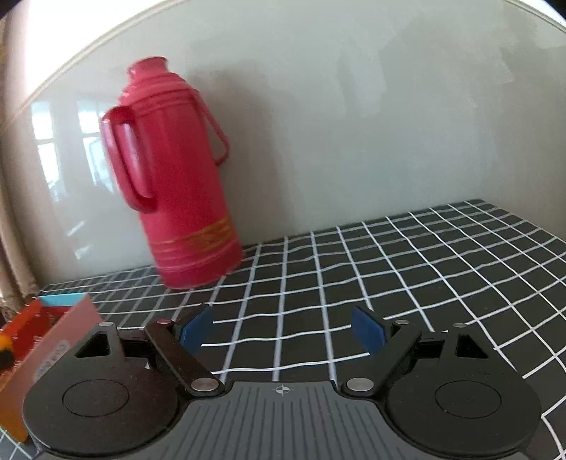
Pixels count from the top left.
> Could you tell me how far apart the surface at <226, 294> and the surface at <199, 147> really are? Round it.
21cm.
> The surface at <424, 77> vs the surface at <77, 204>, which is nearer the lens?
The surface at <424, 77>.
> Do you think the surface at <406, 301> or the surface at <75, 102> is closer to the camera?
The surface at <406, 301>.
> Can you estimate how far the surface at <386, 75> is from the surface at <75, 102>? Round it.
67cm.
